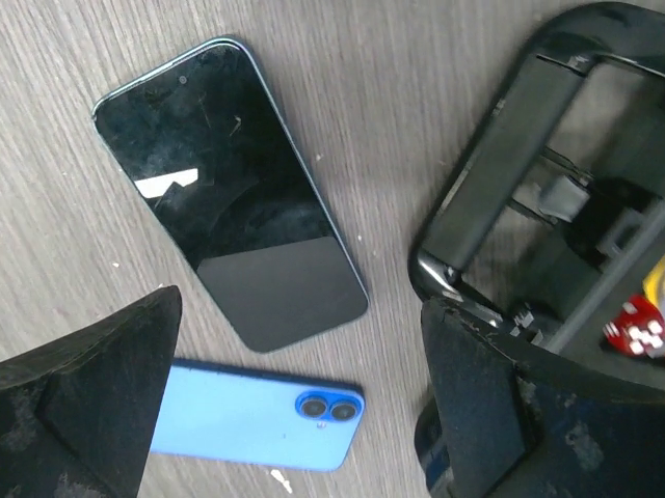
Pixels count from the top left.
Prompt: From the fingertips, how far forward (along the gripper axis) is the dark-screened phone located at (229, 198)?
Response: approx. 6.4 centimeters

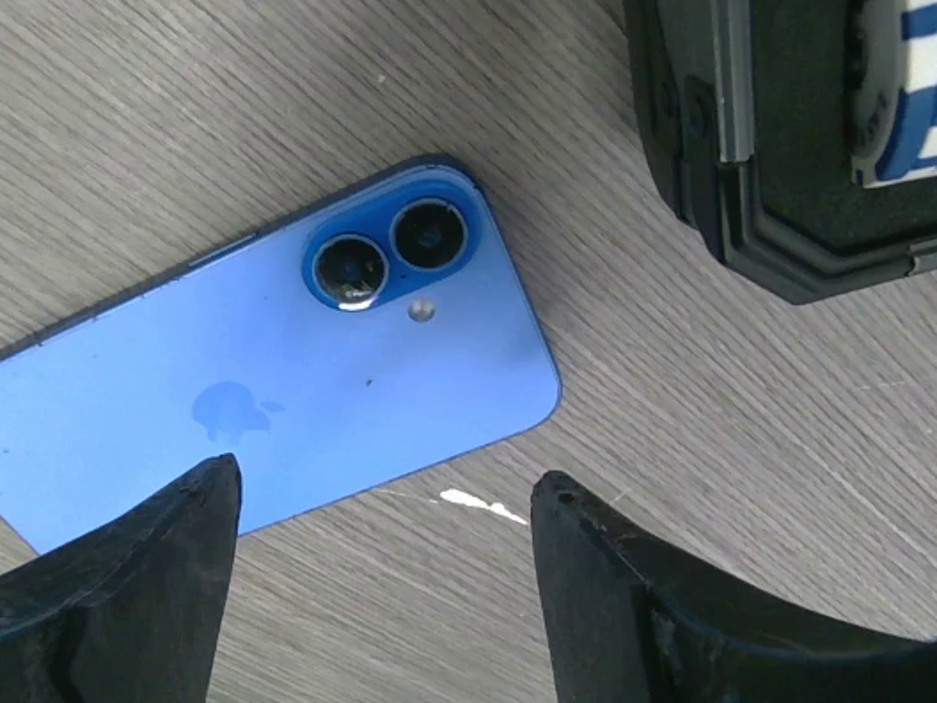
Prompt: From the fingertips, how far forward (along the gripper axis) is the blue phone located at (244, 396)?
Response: approx. 3.2 centimeters

